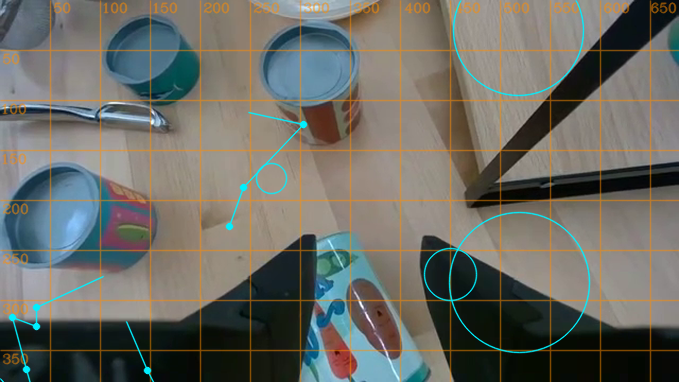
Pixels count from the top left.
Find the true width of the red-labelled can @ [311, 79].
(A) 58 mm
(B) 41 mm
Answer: (A)
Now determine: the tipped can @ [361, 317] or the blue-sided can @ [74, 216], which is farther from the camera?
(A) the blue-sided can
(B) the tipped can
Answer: (A)
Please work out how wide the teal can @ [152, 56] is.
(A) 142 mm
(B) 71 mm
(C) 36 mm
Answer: (B)
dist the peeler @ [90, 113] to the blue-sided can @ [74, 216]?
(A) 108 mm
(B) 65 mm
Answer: (A)
